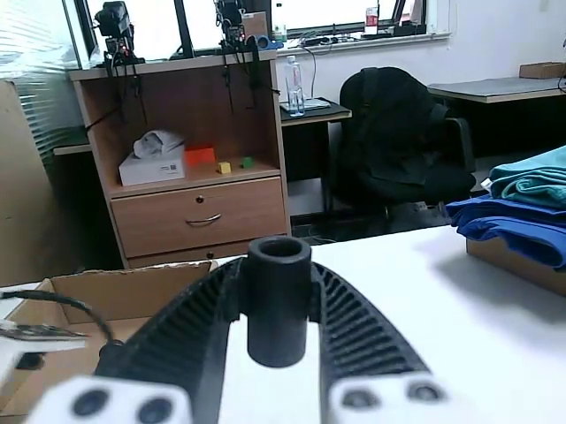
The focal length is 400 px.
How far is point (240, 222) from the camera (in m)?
1.01
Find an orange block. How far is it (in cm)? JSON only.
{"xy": [195, 155], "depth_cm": 110.6}
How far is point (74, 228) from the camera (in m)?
1.19
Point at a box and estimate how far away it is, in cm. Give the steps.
Location: (162, 168)
Opposite edges: (120, 171), (182, 161)
Size in pixels = √((182 − 120)² + (171 − 161)²) = 63 px
True size ≈ 15.3 cm
Distance from the camera = focal length × true size / size in pixels = 400 × 15.3 / 63 = 97.1 cm
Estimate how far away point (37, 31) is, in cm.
111.9
